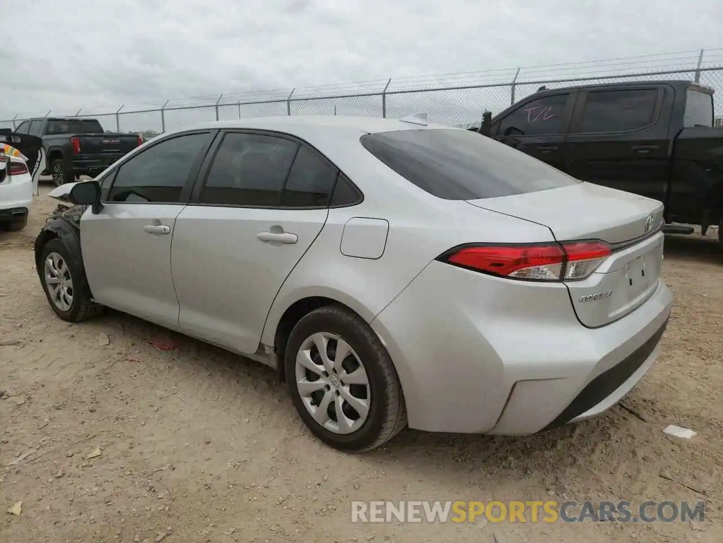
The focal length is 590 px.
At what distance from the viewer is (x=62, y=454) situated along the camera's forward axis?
2760 millimetres

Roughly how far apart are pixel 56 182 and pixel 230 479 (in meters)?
12.9

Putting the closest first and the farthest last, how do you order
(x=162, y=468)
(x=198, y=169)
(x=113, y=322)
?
(x=162, y=468) < (x=198, y=169) < (x=113, y=322)

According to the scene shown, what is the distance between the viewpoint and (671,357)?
370cm

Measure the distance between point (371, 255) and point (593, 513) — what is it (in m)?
1.35

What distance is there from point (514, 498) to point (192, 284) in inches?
78.0

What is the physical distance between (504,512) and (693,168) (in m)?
4.99

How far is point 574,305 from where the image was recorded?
216 cm

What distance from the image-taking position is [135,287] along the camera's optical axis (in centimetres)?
371

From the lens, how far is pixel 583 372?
7.01ft

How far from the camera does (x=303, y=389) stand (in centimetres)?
278

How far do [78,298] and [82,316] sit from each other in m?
0.17

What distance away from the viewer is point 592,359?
2.15m

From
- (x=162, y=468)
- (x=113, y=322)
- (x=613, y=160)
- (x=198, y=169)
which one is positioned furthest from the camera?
(x=613, y=160)

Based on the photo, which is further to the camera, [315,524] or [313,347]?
[313,347]

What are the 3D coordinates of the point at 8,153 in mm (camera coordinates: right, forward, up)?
(-4570, 7570, 1523)

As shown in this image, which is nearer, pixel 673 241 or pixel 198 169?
pixel 198 169

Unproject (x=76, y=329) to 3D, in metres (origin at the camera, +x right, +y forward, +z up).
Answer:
(-2.08, 4.28, -0.42)

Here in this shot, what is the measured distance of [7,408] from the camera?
318cm

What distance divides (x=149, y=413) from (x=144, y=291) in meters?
0.84

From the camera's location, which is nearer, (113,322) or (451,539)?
(451,539)

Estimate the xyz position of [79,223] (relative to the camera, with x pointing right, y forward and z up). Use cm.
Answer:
(-206, 428, 35)

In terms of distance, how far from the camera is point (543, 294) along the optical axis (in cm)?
213
